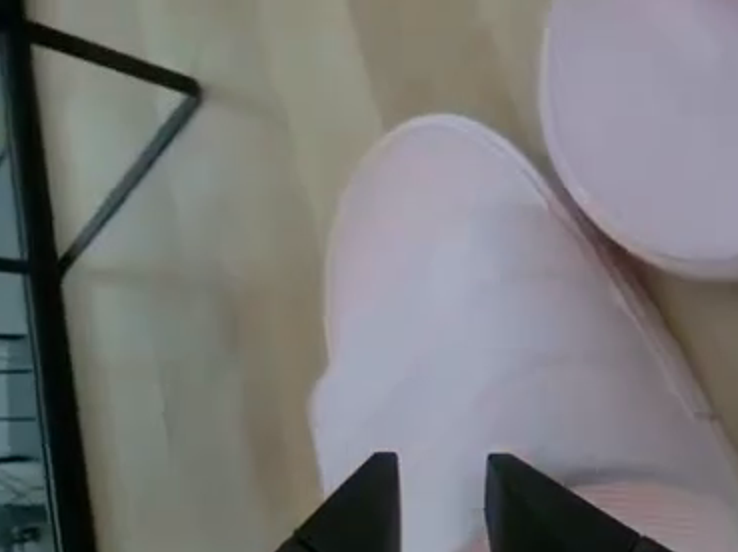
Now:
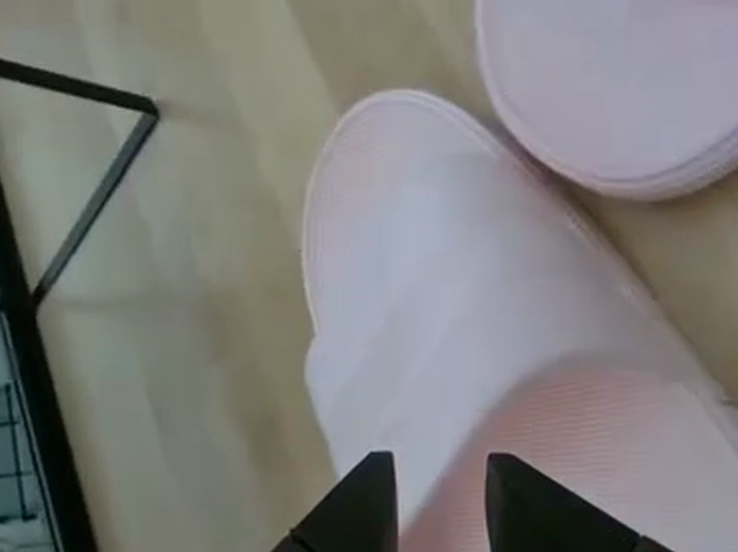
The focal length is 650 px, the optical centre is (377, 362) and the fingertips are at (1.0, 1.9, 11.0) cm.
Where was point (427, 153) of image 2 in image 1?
[472, 191]
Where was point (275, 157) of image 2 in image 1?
[312, 160]
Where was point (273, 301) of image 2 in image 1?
[293, 310]
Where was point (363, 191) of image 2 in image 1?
[396, 219]
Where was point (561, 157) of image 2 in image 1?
[618, 224]
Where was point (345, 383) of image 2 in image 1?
[350, 430]
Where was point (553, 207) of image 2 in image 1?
[602, 278]
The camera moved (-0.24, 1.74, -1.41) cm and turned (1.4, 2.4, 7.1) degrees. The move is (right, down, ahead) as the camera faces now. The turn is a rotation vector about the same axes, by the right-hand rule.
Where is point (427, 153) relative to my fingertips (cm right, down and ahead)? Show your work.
Same point in image 1: (472, 191)
Lens distortion: small
Corrected for the turn = (472, 191) rotated by (-1.4, -2.4, -7.1) degrees = (423, 200)
Disparity in y = 200 - 153 = 47 px
Pixels from centre = 200 - 362 = -162 px
Depth = (focal length * move down - pixels from centre * move ahead) / disparity = (650 * 1.74 - (-162) * (-1.41)) / 47 = (1131 - 228.42) / 47 = 902.58 / 47 = 19.2 cm
Right of the camera = (x - centre x) * depth / focal length = (427 - 377) * 19.2 / 650 = 1.5 cm
Down from the camera = (y - centre y) * depth / focal length = (153 - 362) * 19.2 / 650 = -6.2 cm
From the fingertips = (right, down, depth) - fingertips = (1.5, -6.2, 19.2) - (1.0, 1.9, 11.0) = (0.5, -8.1, 8.2) cm
Would closing now pinch that exact spot? no
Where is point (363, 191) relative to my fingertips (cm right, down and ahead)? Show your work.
Same point in image 1: (396, 219)
Lens distortion: small
Corrected for the turn = (396, 219) rotated by (-1.4, -2.4, -7.1) degrees = (352, 236)
Disparity in y = 236 - 191 = 45 px
Pixels from centre = 236 - 362 = -126 px
Depth = (focal length * move down - pixels from centre * move ahead) / disparity = (650 * 1.74 - (-126) * (-1.41)) / 45 = (1131 - 177.66) / 45 = 953.34 / 45 = 21.2 cm
Right of the camera = (x - centre x) * depth / focal length = (363 - 377) * 21.2 / 650 = -0.5 cm
Down from the camera = (y - centre y) * depth / focal length = (191 - 362) * 21.2 / 650 = -5.6 cm
From the fingertips = (right, down, depth) - fingertips = (-0.5, -5.6, 21.2) - (1.0, 1.9, 11.0) = (-1.5, -7.5, 10.2) cm
Would closing now pinch that exact spot? no
